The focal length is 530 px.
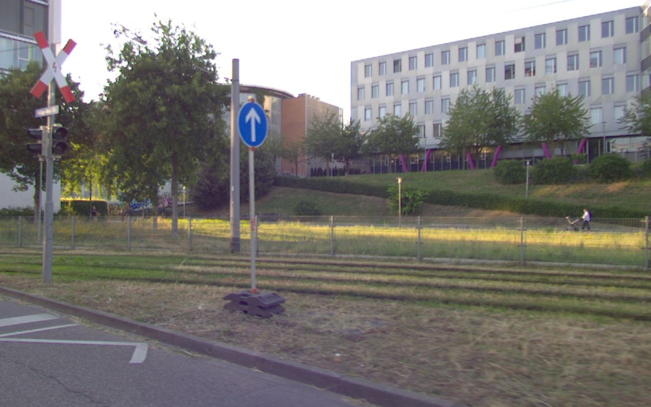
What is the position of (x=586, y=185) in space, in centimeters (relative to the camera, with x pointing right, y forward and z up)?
(2470, 5299, 169)

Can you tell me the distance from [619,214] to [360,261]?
36.7 meters

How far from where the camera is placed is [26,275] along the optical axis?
1135cm

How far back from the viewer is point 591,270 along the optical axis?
12.8 metres

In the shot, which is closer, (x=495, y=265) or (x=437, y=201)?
(x=495, y=265)

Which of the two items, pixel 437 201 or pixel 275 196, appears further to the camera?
pixel 275 196

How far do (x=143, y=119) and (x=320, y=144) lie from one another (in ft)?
188

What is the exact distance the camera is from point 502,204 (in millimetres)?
50765

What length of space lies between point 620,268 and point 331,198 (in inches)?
2084

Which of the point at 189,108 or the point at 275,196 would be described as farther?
the point at 275,196

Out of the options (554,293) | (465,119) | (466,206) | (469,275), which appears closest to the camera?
(554,293)

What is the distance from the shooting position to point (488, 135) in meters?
71.2

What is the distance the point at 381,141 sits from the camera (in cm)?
7212

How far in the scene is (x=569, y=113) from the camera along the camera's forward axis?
60292 mm

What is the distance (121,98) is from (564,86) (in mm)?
69659

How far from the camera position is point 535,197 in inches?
2101

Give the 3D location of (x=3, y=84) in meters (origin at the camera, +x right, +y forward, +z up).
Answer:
(-21.54, 33.23, 7.76)

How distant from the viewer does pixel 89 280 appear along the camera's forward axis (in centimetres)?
1056

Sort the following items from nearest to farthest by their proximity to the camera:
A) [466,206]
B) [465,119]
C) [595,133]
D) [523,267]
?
[523,267] < [466,206] < [465,119] < [595,133]

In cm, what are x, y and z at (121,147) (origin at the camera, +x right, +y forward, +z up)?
(-1014, 2524, 273)

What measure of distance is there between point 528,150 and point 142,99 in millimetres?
69170

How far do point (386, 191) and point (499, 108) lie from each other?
22137 millimetres

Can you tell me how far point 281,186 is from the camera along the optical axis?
73.4 meters
